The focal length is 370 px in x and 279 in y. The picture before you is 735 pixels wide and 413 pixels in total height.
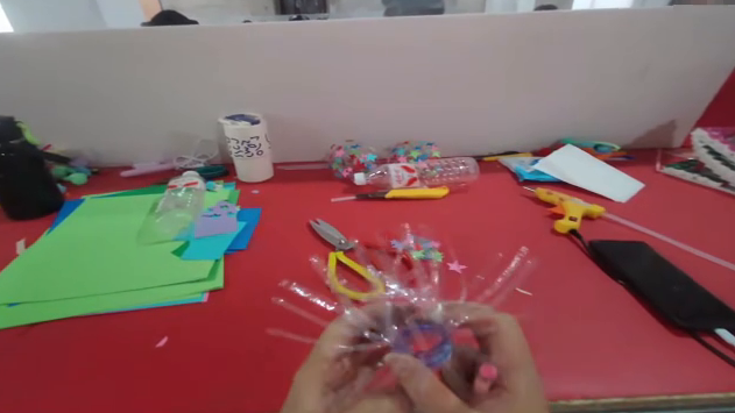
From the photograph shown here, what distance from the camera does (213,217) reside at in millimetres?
625

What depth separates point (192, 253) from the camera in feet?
1.783

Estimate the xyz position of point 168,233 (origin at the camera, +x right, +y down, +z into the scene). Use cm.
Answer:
(-30.7, 5.2, 56.6)

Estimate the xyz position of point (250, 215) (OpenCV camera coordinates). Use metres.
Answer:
(-0.204, 0.017, 0.636)

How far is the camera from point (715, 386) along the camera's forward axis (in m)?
0.389

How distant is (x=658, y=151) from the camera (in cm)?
89.6

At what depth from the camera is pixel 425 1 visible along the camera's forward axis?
3.495ft

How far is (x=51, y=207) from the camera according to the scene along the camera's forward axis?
2.163 ft

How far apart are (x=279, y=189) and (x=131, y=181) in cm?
34.1

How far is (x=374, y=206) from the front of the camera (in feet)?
2.189

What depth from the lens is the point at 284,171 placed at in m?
0.808

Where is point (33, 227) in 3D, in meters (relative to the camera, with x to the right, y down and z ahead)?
(-0.580, 0.047, 0.618)

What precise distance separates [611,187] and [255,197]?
0.654 metres

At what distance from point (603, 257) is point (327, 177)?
0.495 m

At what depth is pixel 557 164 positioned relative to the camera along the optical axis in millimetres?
752
